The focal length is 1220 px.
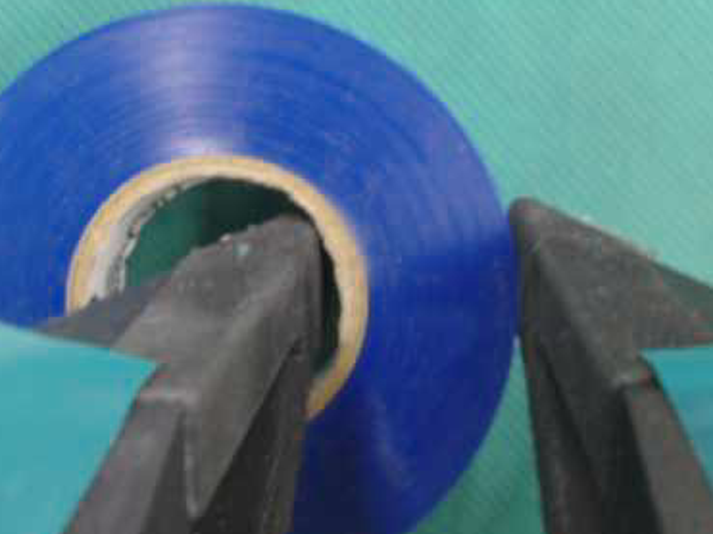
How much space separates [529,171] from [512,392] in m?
0.032

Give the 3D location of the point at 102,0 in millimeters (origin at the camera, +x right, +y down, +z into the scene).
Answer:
(-37, -39, 177)

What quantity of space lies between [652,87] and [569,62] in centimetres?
1.3

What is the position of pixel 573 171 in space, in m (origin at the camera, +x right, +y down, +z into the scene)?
(0.031, -0.014, 0.176)

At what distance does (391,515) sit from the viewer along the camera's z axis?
16.4 centimetres

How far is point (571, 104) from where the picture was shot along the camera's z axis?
0.577ft

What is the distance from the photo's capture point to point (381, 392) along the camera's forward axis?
15.6 centimetres

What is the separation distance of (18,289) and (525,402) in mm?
72

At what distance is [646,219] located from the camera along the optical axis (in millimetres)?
176

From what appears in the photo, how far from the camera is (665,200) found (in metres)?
0.176

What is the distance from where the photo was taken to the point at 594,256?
0.120 m

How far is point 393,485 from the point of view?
0.162m

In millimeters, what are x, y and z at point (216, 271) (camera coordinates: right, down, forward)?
(-13, 0, 116)

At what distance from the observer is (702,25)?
0.573ft

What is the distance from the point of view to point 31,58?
178 millimetres
